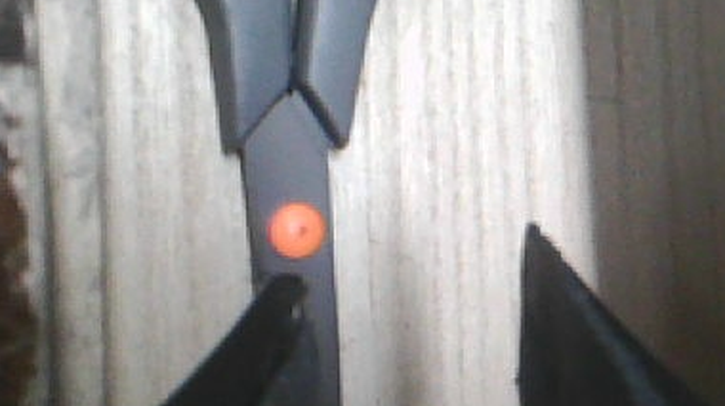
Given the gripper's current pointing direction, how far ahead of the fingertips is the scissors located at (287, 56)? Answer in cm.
6 centimetres.
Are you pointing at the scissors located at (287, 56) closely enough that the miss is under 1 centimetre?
No.
